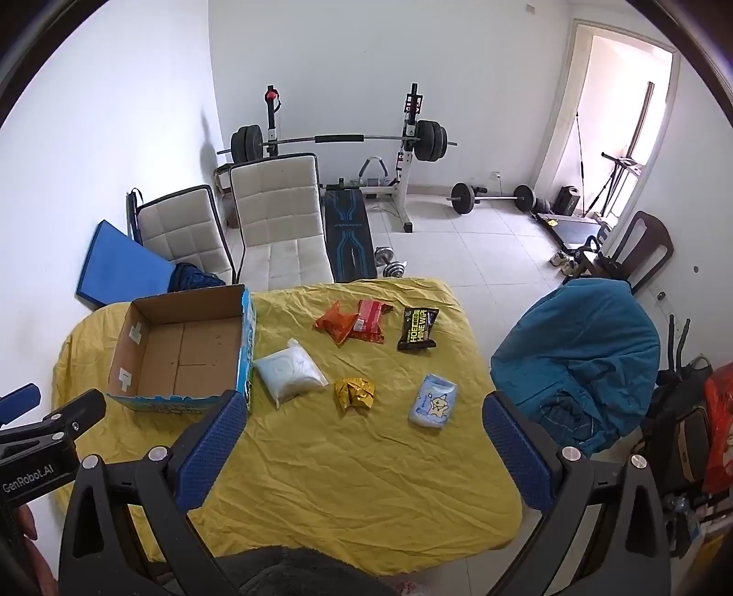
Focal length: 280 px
* **estimated depth of the point at <501, 212>:** 2.40 m
* **distance the point at <501, 212> to the point at <511, 214>:** 0.12 m
* **greater camera distance (the point at <442, 90>, the point at <549, 254>):** the point at <549, 254>
* **the point at <465, 325> camera distance:** 0.65 m
* **depth reading for the point at <511, 214>:** 2.39 m
* **the point at <265, 471> z-depth:** 0.43 m
* **camera-to-point at <487, 488> distance:** 0.41 m
